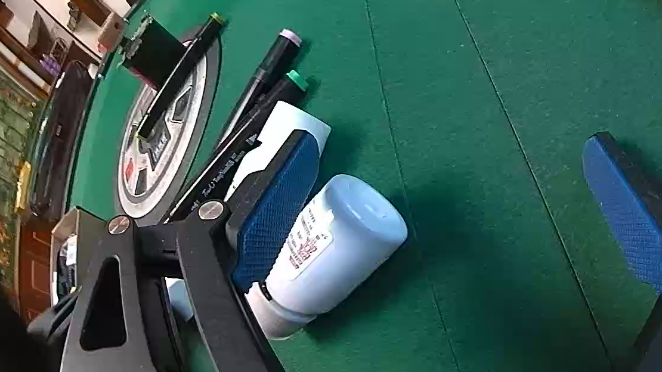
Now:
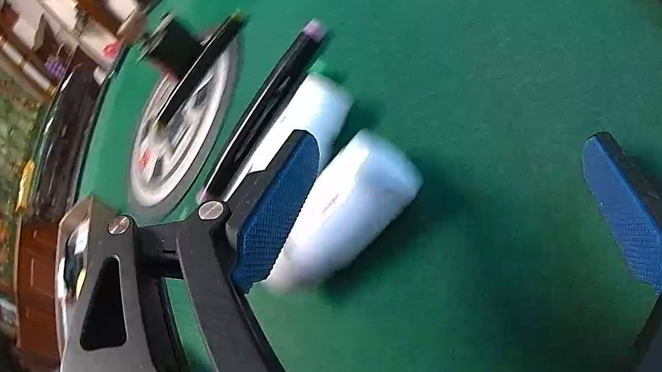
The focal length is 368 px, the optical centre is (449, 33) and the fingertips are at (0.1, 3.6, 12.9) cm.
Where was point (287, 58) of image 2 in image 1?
[266, 64]
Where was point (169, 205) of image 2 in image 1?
[154, 219]
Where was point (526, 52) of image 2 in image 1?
[530, 50]
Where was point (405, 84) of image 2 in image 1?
[401, 85]
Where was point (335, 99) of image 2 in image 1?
[310, 115]
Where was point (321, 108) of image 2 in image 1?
[298, 123]
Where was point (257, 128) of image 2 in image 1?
[236, 143]
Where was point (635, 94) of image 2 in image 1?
[642, 92]
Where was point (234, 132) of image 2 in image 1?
[216, 144]
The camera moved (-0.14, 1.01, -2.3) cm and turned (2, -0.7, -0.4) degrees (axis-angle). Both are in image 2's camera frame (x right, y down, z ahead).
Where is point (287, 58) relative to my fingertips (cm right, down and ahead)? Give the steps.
Same point in image 1: (266, 64)
Lens distortion: too large to triangulate
Depth ~ 22.4 cm
Right of the camera ~ -10.6 cm
Down from the camera ~ 1.6 cm
Offset = (right, down, depth) - fingertips = (-10.6, 1.6, 22.4) - (0.1, 3.6, 12.9) = (-10.7, -2.0, 9.5) cm
Between the fingers? no
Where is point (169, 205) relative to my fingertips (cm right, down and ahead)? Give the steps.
Same point in image 1: (154, 219)
Lens distortion: too large to triangulate
Depth ~ 21.2 cm
Right of the camera ~ -23.2 cm
Down from the camera ~ 14.3 cm
Offset = (right, down, depth) - fingertips = (-23.2, 14.3, 21.2) - (0.1, 3.6, 12.9) = (-23.3, 10.7, 8.3) cm
Between the fingers? no
